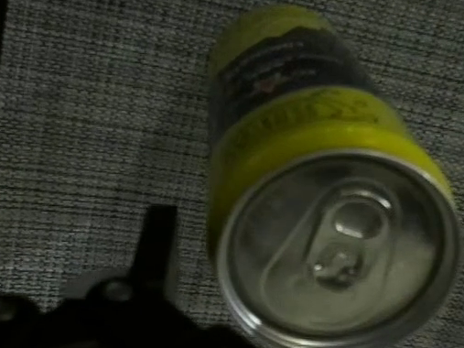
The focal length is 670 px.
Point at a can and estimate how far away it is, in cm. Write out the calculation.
Position in the image: (300, 107)
Edges: (208, 181), (447, 181)
Size in the image = 447 − 208 = 239 px
True size ≈ 5.4 cm
Distance from the camera = focal length × true size / size in the image = 670 × 5.4 / 239 = 15.1 cm
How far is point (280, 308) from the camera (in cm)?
15.7
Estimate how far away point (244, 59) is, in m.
0.205
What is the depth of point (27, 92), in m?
0.277
